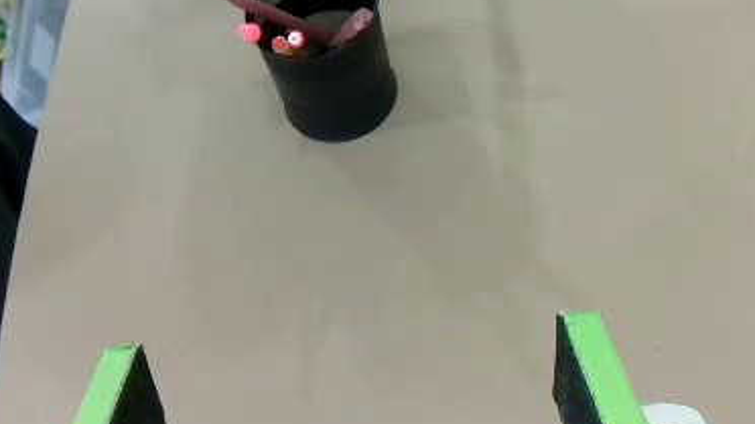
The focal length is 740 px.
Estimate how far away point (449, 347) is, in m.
0.425
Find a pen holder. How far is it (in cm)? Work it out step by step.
Position in the image: (337, 90)
Edge pixels: (264, 61), (383, 36)
Apparent span = √((383 - 264)² + (61 - 36)²) = 122 px
Actual span ≈ 7.4 cm
Distance from the camera = focal length × actual span / apparent span = 740 × 7.4 / 122 = 44.9 cm
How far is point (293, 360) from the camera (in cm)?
43.9
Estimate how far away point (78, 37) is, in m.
0.604
